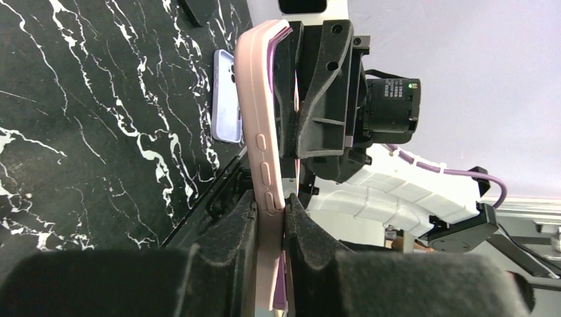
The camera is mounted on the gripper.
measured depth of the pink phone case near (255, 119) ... 11 cm
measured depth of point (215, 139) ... 47 cm
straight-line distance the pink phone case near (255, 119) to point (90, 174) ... 24 cm
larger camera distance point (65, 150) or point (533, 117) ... point (533, 117)
